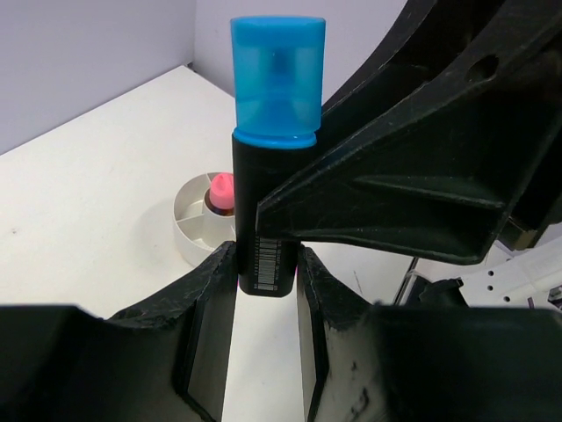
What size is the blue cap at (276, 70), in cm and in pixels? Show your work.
Real size: about 3.6 cm
Opposite edges: (275, 147), (278, 17)
Size in pixels = sqrt((278 - 275)^2 + (147 - 17)^2) = 130 px
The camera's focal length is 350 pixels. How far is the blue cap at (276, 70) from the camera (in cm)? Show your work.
Distance = focal length * real size / size in pixels = 350 * 3.6 / 130 = 9.7 cm
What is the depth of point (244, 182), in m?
0.12
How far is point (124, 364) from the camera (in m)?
0.03
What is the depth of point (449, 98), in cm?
9.4
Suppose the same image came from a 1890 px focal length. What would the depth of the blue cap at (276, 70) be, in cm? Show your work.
Distance = focal length * real size / size in pixels = 1890 * 3.6 / 130 = 52.3 cm
